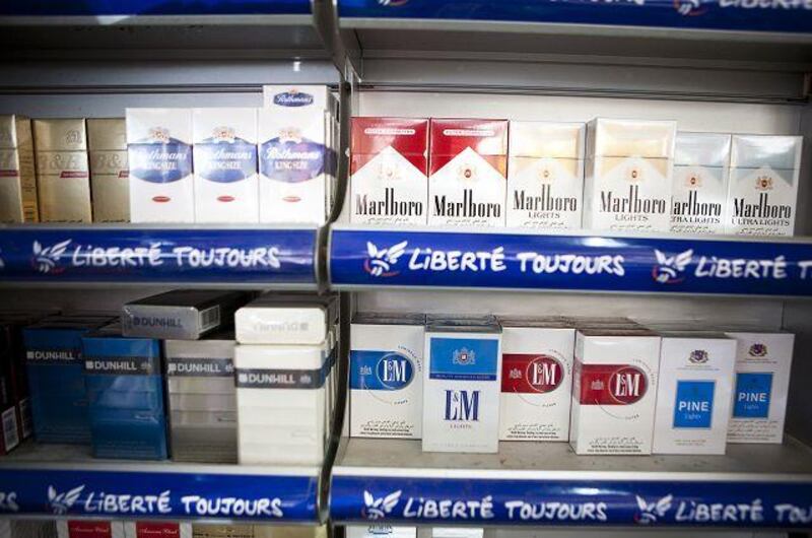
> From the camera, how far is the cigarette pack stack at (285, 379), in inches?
That's 14.5 in.
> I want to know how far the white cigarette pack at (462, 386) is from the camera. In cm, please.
39.9 cm, roughly.
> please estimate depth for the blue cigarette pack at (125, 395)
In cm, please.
The camera is 38.7 cm from the blue cigarette pack at (125, 395).
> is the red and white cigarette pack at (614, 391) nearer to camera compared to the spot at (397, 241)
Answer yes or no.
no
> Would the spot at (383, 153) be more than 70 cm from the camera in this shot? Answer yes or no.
no
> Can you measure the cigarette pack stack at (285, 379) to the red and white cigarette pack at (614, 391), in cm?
The distance is about 22.3 cm.
